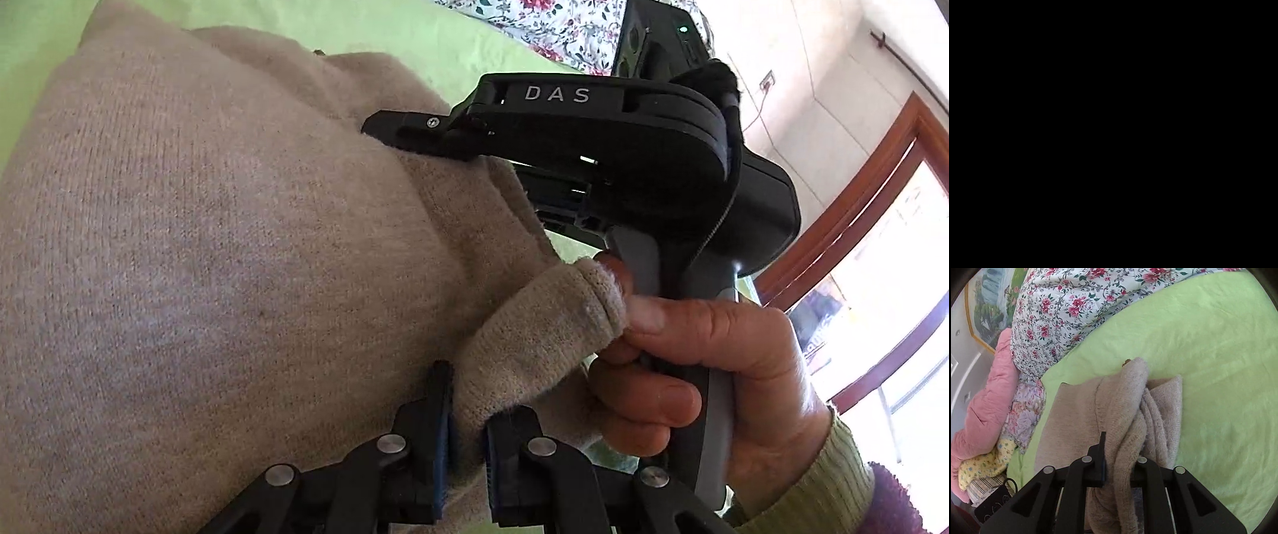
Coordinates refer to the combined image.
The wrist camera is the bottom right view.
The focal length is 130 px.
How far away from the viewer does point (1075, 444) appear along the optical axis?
0.471 feet

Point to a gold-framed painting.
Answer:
(985,308)

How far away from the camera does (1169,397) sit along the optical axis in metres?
0.119

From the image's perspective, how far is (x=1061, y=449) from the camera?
150 mm

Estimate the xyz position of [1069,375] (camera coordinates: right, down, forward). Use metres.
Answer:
(-0.147, -0.092, 0.404)

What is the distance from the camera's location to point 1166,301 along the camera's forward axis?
0.148 m

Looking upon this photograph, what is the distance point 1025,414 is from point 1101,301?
671 mm

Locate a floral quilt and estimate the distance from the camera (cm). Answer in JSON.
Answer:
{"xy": [1065, 313], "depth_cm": 23.1}

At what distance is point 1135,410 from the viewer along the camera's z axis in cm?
10.3

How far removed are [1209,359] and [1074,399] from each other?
20.1 centimetres

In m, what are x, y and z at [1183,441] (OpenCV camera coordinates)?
(0.068, 0.037, 0.103)

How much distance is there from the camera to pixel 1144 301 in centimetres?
17.2

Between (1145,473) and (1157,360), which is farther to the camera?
(1157,360)

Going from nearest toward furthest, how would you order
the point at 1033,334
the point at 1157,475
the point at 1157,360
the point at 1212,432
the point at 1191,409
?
1. the point at 1157,475
2. the point at 1212,432
3. the point at 1191,409
4. the point at 1157,360
5. the point at 1033,334

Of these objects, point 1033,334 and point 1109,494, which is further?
point 1033,334

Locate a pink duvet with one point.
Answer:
[985,398]

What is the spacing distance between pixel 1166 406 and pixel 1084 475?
0.313 feet

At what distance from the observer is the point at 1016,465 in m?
0.500

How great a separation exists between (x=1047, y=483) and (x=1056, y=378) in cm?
48.1

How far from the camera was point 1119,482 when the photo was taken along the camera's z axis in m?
0.070

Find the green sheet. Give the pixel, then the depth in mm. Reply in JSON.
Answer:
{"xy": [1216, 360], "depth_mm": 99}
